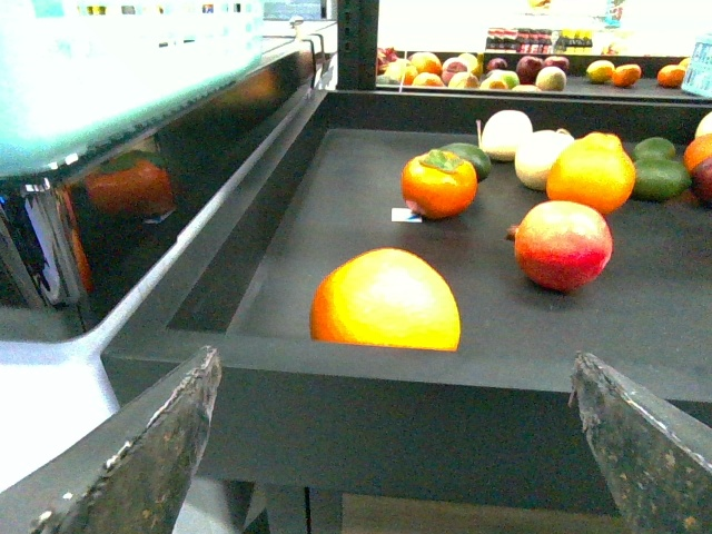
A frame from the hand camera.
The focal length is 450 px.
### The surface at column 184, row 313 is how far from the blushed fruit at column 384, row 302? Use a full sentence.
The blushed fruit at column 384, row 302 and the surface at column 184, row 313 are 12 centimetres apart.

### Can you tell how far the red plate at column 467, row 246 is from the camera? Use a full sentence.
This image doesn't seem to have a red plate in it.

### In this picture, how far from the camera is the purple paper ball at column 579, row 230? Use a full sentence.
I can't find the purple paper ball in this picture.

